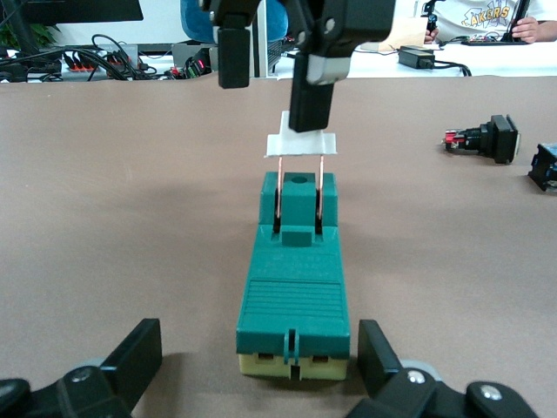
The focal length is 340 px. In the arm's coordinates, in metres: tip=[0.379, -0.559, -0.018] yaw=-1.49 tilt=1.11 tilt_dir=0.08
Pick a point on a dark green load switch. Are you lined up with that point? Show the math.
Dark green load switch: pixel (297, 288)
Spot straight below the gripper: (260, 340)
Gap right in the image ~ 0.018 m
Gap up in the image ~ -0.005 m (measured parallel to the ground, though from here the point appears above the landing spot)
Image right, in the arm's axes = (cos(yaw), sin(yaw)) = (cos(-1.49), sin(-1.49)) = (0.081, -0.997)
Image up, in the arm's axes = (-sin(yaw), cos(yaw)) = (0.997, 0.081)
Move = gap right * image right + gap up * image up = 0.018 * (0.081, -0.997) + (-0.005) * (0.997, 0.081) = (-0.004, -0.018) m
New position = tip + move = (0.379, -0.559) + (-0.004, -0.018) = (0.375, -0.577) m
Distance to move = sqrt((-0.004)**2 + (-0.018)**2) = 0.018 m
Lined up (within 0.02 m)? 0.018 < 0.02, so yes
